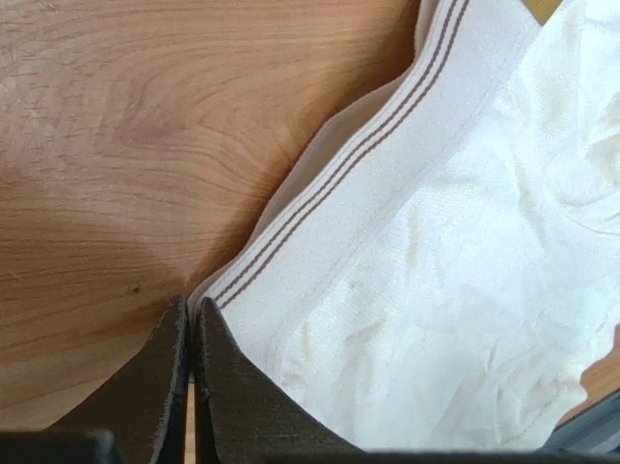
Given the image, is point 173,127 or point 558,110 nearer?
point 173,127

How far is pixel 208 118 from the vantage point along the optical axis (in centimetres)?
13.6

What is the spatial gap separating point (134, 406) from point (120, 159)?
5.7 centimetres

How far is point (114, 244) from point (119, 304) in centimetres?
1.4

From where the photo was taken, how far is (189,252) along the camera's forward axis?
0.146 m

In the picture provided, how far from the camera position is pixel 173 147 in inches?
5.23

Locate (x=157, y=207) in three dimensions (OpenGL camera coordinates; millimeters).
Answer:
(-32, 5, -136)

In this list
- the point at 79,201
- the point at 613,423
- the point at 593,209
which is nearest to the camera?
the point at 79,201

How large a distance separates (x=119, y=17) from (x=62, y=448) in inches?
3.88

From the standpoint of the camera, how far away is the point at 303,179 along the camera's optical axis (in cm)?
15.7

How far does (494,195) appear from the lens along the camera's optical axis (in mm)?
210

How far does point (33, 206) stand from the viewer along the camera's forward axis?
0.116 metres

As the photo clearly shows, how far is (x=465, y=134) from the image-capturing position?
0.185m

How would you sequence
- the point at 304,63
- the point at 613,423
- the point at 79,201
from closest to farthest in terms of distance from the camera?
1. the point at 79,201
2. the point at 304,63
3. the point at 613,423

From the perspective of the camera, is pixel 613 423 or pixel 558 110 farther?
pixel 613 423

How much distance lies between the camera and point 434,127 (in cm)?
17.6

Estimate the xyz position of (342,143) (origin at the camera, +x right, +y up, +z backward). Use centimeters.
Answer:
(0.7, 2.1, -16.0)

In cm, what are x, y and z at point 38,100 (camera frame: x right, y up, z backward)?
(-4.7, 2.3, -11.0)

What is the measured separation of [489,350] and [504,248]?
0.041 metres

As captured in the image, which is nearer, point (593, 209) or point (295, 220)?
point (295, 220)

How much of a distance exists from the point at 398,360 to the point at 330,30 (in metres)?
0.106

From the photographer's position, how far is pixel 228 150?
0.469 ft

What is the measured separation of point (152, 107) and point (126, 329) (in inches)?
1.93
